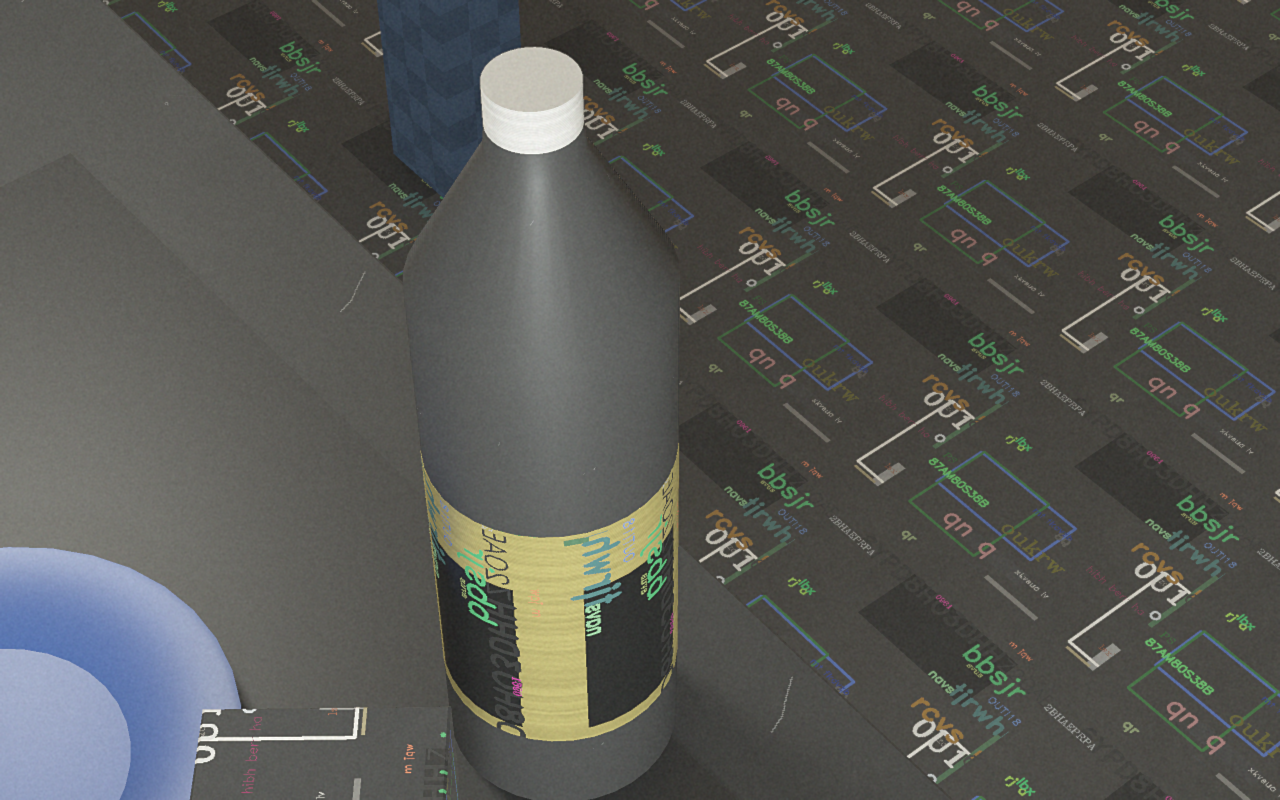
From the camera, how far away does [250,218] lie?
1.107 metres

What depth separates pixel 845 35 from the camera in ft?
8.484

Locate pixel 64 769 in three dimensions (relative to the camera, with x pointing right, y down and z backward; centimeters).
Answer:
(-21.8, 14.0, -88.8)

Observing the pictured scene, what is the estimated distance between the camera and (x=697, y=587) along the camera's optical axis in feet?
3.126

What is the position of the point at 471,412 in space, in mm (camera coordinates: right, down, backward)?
(-53, 4, -733)

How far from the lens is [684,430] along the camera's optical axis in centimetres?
218.2

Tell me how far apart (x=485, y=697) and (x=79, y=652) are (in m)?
0.182

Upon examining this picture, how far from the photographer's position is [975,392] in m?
2.213

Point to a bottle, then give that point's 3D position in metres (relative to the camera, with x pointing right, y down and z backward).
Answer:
(549, 445), at (-0.028, 0.014, -0.736)

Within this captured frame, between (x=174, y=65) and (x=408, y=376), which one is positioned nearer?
(x=408, y=376)

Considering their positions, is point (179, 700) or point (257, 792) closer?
point (257, 792)

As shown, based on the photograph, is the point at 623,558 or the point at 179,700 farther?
the point at 179,700

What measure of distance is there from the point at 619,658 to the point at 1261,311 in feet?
5.222

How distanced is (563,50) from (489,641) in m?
1.814

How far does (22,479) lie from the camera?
0.994m

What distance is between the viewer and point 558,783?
872mm

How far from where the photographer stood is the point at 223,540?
0.970 metres

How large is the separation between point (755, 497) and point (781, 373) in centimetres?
15.9
